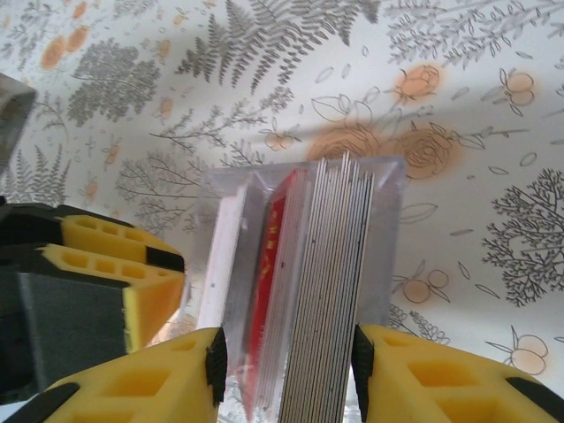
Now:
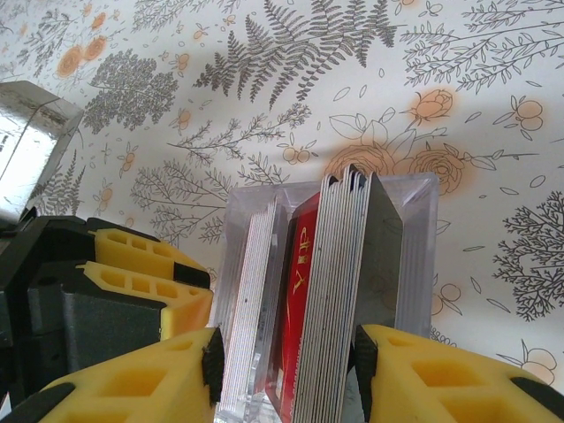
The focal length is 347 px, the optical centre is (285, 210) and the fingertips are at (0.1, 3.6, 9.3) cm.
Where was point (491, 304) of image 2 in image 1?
[479, 290]
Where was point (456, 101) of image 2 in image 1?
[443, 77]
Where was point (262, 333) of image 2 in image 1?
[231, 319]
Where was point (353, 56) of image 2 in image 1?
[335, 34]
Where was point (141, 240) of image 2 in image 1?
[113, 225]
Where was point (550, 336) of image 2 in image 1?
[541, 322]
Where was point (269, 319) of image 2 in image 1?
[238, 305]
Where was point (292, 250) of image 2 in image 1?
[264, 235]
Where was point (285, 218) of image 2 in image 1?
[260, 201]
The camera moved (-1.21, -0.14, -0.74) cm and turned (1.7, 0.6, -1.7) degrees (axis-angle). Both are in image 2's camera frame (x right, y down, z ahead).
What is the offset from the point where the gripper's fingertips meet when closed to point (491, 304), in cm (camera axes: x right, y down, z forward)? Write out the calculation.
In image 1: (479, 290)
Lens distortion: small
Corrected for the turn = (479, 290) rotated by (-1.7, -0.6, 1.7) degrees = (473, 306)
Disparity in x = 473 - 491 = -18 px
Pixels from centre = 473 - 285 = 188 px
Depth = (focal length * move right - pixels from centre * move ahead) / disparity = (347 * (-1.21) - 188 * (-0.74)) / (-18) = (-419.87 - (-139.12)) / (-18) = -280.75 / (-18) = 15.6 cm
Right of the camera ~ 9.4 cm
Down from the camera ~ 4.3 cm
Offset = (right, down, depth) - fingertips = (9.4, 4.3, 15.6) - (0.1, 3.6, 9.3) = (9.3, 0.7, 6.3) cm
Would the fingertips close on that exact spot? no
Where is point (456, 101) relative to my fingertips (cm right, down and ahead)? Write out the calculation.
In image 1: (443, 77)
Lens distortion: small, but the parallax is too slight for a reliable depth
Estimated depth ~ 18.5 cm
Right of the camera = (x - centre x) * depth / focal length = (456 - 285) * 18.5 / 347 = 9.1 cm
Down from the camera = (y - centre y) * depth / focal length = (101 - 210) * 18.5 / 347 = -5.8 cm
Offset = (right, down, depth) - fingertips = (9.1, -5.8, 18.5) - (0.1, 3.6, 9.3) = (9.0, -9.4, 9.2) cm
Would the fingertips close on that exact spot? no
